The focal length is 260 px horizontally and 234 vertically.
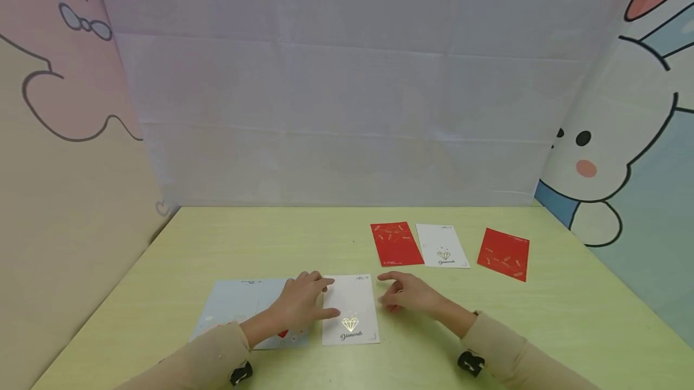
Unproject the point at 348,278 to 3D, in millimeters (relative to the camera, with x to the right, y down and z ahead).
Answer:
(0, 186, 515)

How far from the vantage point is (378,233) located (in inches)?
24.37

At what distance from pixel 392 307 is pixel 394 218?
0.861 ft

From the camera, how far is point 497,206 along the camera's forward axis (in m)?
0.709

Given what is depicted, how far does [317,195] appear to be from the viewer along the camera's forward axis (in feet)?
2.156

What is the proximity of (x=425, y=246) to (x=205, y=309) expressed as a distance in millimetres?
457

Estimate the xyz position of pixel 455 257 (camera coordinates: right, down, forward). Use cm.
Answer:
(23.3, 15.1, 56.2)

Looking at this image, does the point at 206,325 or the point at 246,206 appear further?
the point at 246,206

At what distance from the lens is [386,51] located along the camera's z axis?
0.512 meters

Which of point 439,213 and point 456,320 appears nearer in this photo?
point 456,320

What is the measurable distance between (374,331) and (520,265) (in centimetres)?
35.0

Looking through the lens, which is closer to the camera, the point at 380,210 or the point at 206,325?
the point at 206,325

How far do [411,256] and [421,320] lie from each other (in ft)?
0.520

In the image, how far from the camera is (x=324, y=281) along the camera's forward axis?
0.447 m

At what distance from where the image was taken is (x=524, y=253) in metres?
0.574

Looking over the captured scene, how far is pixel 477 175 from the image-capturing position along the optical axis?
680 millimetres

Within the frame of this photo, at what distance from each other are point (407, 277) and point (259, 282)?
284 millimetres

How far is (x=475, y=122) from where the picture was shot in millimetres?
623

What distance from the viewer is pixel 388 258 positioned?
0.558m

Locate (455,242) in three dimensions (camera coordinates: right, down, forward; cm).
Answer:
(24.7, 12.3, 59.6)

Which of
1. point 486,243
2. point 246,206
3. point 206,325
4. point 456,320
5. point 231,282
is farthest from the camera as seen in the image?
point 246,206

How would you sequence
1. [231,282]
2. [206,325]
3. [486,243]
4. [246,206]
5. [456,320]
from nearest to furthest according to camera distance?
[456,320], [206,325], [231,282], [486,243], [246,206]

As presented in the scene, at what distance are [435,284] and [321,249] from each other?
9.75 inches
